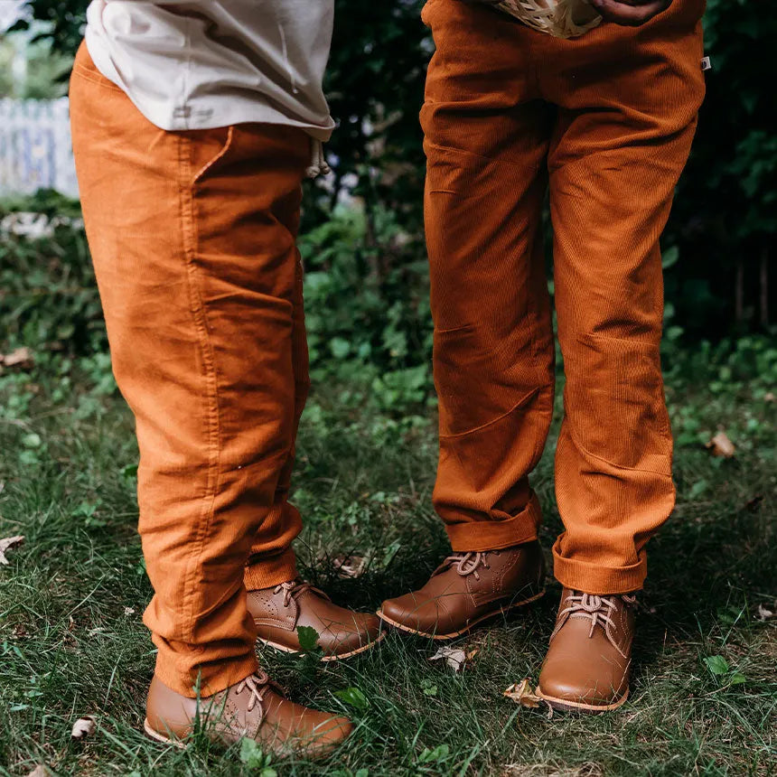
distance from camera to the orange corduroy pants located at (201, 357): 1.18 metres
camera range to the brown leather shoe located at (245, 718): 1.27 metres
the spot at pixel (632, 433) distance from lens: 1.39 metres
